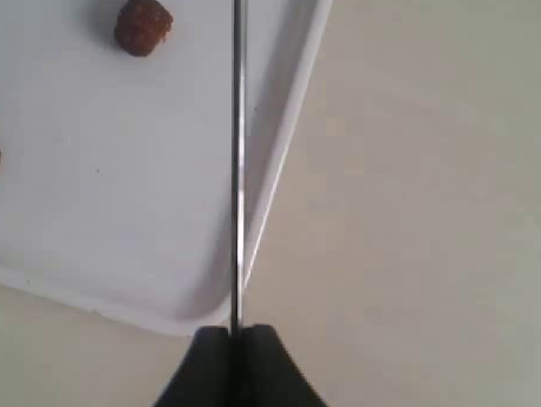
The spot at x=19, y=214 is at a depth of 26.2 cm.
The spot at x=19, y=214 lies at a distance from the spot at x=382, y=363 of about 18.0 cm.
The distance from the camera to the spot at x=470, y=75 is 27.6 cm.
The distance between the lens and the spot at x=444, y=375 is 27.3 cm.
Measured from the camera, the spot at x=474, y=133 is 27.6 cm away.
